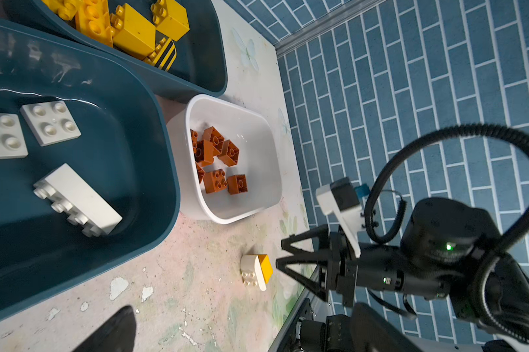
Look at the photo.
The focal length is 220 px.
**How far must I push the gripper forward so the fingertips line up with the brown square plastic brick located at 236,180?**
About 29.3 cm

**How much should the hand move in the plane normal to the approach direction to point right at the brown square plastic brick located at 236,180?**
Left by 0.7 cm, then down by 8.3 cm

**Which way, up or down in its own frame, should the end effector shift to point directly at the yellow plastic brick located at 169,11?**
Up

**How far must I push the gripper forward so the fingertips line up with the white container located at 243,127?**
About 37.8 cm

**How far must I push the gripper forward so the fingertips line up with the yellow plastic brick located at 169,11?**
About 31.2 cm

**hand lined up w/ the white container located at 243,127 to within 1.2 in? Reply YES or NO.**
YES

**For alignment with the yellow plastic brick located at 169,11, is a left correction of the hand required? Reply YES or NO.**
YES

